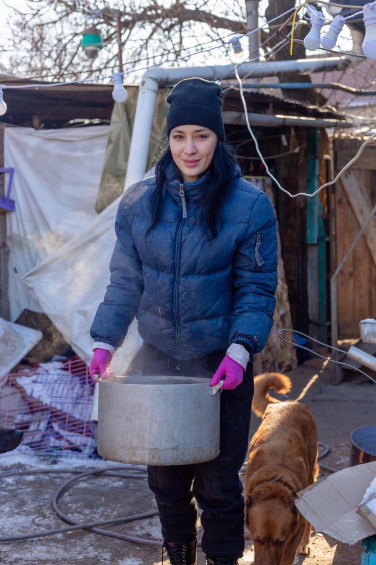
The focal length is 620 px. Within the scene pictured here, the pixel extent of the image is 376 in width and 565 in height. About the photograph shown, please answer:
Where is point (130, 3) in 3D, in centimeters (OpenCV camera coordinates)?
(-98, -475, 1052)

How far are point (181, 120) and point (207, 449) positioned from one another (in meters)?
1.29

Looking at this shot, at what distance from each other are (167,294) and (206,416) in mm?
511

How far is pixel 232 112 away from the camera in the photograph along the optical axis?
645 centimetres

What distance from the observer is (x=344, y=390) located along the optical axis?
6730mm

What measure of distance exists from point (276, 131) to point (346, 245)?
73.4 inches

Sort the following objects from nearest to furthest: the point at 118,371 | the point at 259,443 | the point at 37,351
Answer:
1. the point at 259,443
2. the point at 118,371
3. the point at 37,351

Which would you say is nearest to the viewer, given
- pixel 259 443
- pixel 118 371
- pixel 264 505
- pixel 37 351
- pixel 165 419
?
pixel 165 419

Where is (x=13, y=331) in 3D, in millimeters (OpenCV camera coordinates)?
(-1531, 430, 5426)

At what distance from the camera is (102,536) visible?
3.53 metres

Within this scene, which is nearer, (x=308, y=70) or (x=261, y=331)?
(x=261, y=331)

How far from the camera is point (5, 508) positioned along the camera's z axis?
3869 mm

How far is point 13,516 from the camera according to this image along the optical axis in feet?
12.3

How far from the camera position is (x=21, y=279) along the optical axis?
552 centimetres

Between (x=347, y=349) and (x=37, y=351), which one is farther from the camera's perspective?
(x=347, y=349)

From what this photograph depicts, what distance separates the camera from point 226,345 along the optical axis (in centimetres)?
254

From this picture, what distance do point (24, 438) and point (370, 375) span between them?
3.98 m

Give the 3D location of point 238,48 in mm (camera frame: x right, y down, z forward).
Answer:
(358, -1648, 4355)

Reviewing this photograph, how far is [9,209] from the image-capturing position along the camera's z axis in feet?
20.4

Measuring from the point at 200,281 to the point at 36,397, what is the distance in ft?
10.6

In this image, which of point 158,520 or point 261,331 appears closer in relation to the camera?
point 261,331

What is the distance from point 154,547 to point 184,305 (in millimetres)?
1683

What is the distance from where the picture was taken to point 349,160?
848cm
